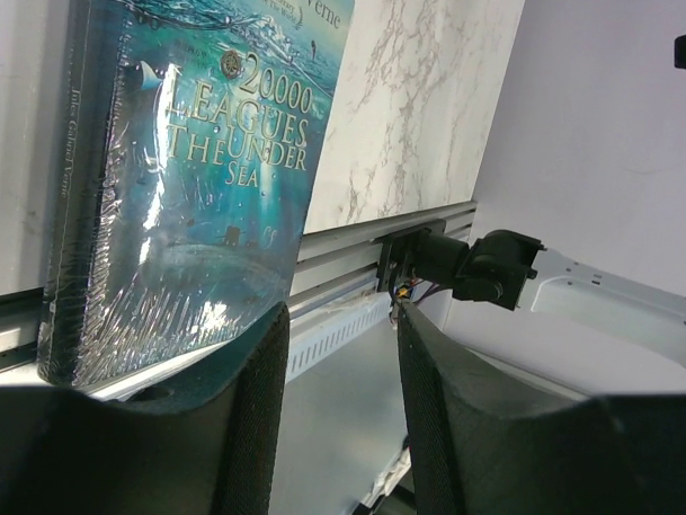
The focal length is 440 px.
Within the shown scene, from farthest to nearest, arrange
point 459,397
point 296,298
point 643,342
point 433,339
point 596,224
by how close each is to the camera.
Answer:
point 596,224, point 643,342, point 296,298, point 433,339, point 459,397

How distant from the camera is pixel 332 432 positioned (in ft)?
1.75

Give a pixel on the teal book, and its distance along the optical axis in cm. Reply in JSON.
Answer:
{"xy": [194, 176], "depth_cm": 20.2}

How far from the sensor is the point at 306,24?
0.24m

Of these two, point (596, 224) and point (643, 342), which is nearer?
point (643, 342)

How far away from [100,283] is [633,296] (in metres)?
0.47

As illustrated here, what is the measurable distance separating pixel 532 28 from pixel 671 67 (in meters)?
0.21

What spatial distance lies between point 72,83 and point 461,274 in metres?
0.43

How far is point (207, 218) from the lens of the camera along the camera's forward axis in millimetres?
217

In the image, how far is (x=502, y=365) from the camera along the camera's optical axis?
0.84m

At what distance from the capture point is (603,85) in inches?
27.27

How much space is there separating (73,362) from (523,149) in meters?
0.76

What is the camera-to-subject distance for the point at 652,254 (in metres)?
0.70

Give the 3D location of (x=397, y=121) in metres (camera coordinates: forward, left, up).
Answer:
(0.432, -0.053, 0.134)

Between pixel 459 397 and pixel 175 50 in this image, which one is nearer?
pixel 459 397

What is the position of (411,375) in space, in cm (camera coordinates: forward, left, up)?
(10.5, -1.6, -2.8)

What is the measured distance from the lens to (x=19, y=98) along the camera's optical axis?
0.16m

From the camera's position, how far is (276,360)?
4.55 inches
